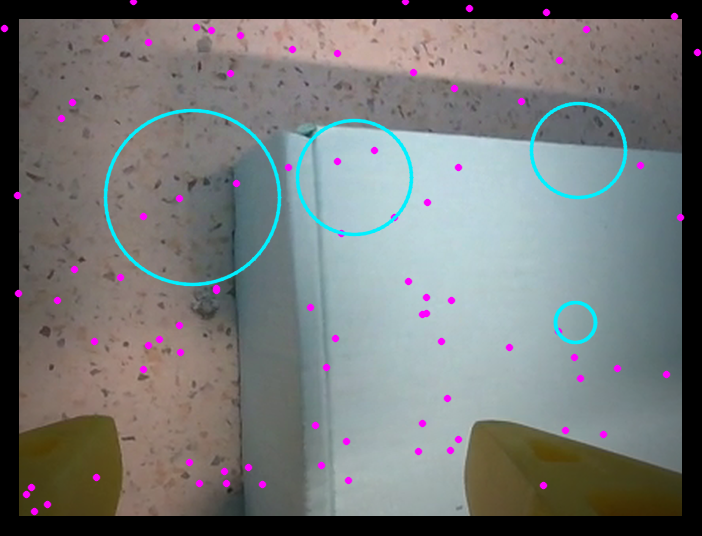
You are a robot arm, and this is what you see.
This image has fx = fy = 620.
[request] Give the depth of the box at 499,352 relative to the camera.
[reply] 156 millimeters
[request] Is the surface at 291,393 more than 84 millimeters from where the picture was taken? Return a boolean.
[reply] true
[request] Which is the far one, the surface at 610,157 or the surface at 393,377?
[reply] the surface at 610,157
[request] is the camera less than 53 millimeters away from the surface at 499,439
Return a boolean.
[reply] false
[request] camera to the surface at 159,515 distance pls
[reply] 153 millimeters
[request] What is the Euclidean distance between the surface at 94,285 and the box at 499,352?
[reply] 101 millimeters
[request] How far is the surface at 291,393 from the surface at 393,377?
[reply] 23 millimeters
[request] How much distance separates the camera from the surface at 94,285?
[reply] 148 millimeters
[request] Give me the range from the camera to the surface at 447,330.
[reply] 149 millimeters
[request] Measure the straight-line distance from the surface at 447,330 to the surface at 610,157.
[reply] 76 millimeters
